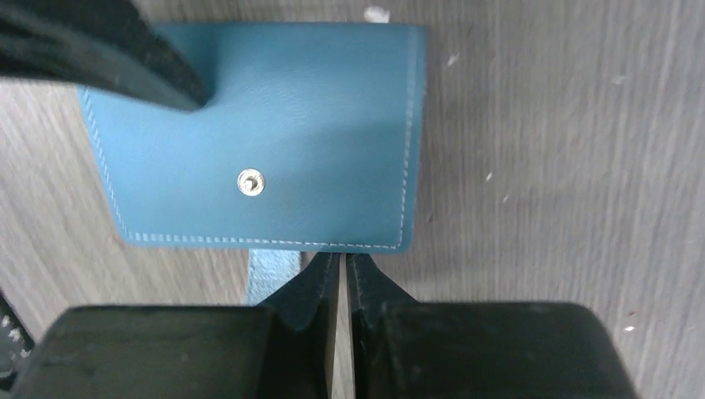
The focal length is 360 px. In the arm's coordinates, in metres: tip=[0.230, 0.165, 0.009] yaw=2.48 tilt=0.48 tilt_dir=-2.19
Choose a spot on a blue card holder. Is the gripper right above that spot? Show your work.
Blue card holder: at (309, 118)
Going straight down, the gripper lands at: (341, 245)
Offset right in the image ~ -0.008 m
Offset up in the image ~ 0.057 m
Image right, in the arm's axes = (cos(yaw), sin(yaw)) = (cos(2.48), sin(2.48)) = (-0.789, 0.614)
Image up, in the arm's axes = (-sin(yaw), cos(yaw)) = (-0.614, -0.789)
Move = offset right * image right + offset up * image up = -0.008 * (-0.789, 0.614) + 0.057 * (-0.614, -0.789) = (-0.029, -0.050) m
New position = tip + move = (0.230, 0.165) + (-0.029, -0.050) = (0.201, 0.115) m
Length of the move = sqrt((-0.029)**2 + (-0.050)**2) = 0.058 m
Lined up (within 0.02 m)? 0.058 >= 0.02, so no
